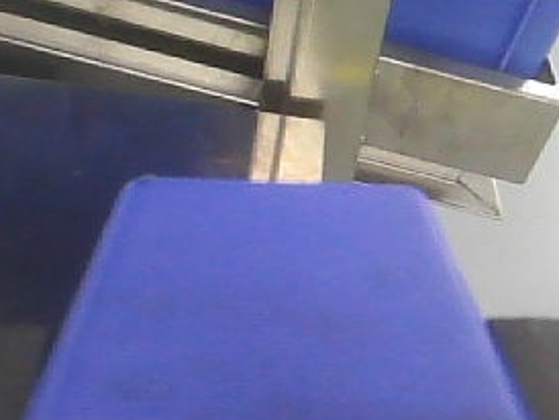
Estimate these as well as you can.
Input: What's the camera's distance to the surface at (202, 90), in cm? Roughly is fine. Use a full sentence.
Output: In this image, the depth of the surface at (202, 90) is roughly 59 cm.
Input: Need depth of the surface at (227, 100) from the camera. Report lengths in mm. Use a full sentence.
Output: From the viewpoint of this photo, the surface at (227, 100) is 588 mm away.
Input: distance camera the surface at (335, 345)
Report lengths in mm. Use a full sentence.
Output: From the lens, the surface at (335, 345) is about 101 mm away.
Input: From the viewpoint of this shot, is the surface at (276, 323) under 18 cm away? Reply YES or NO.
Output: YES
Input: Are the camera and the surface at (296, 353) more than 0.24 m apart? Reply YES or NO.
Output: NO
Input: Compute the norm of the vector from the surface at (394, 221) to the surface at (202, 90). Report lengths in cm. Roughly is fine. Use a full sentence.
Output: The segment joining the surface at (394, 221) and the surface at (202, 90) has a length of 47 cm.
